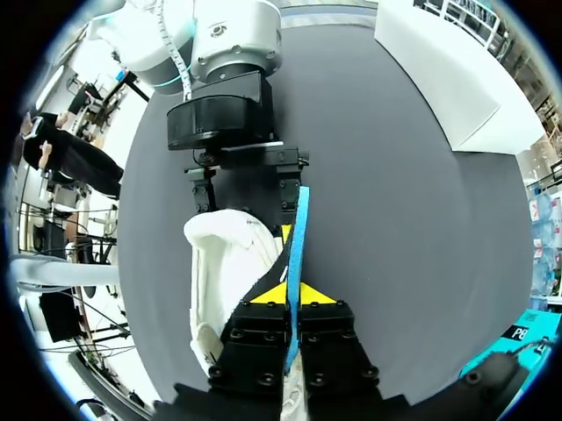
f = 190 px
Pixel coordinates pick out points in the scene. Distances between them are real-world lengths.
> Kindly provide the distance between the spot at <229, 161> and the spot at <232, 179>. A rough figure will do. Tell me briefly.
Approximately 88 millimeters.
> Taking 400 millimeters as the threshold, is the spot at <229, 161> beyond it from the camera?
no
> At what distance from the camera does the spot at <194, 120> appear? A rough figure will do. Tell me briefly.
I'd estimate 87 millimeters.
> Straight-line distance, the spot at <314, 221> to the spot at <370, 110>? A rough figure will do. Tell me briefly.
Somewhere around 194 millimeters.
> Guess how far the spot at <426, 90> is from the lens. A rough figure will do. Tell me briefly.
The depth is 210 millimeters.
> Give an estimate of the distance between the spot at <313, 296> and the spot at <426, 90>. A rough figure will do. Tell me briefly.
approx 373 millimeters
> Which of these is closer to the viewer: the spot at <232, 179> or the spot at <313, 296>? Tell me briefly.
The spot at <313, 296> is nearer.
